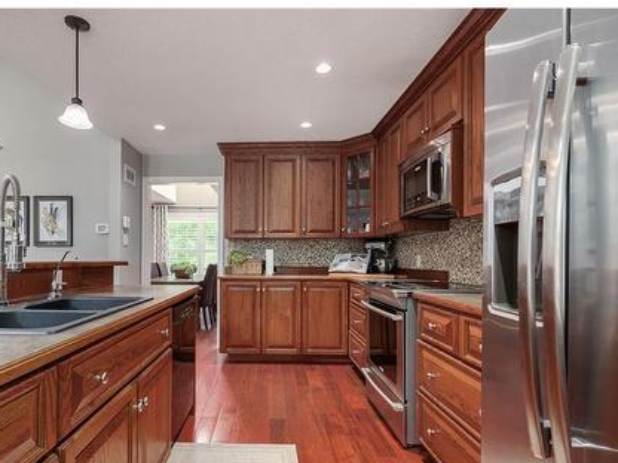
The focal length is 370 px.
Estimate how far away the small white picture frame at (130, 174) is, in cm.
434.8
